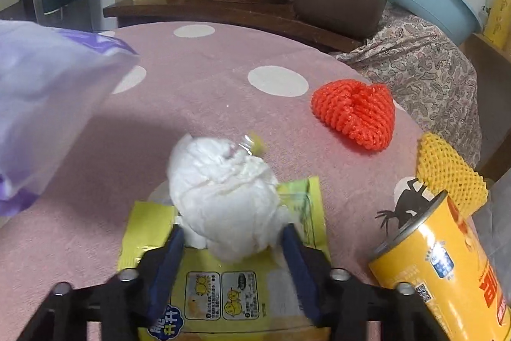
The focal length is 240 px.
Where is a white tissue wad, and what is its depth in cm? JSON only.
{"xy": [223, 192], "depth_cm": 11.1}
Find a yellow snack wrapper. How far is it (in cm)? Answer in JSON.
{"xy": [244, 305], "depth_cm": 11.2}
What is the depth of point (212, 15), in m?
0.500
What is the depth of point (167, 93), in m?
0.227
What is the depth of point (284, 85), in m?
0.250
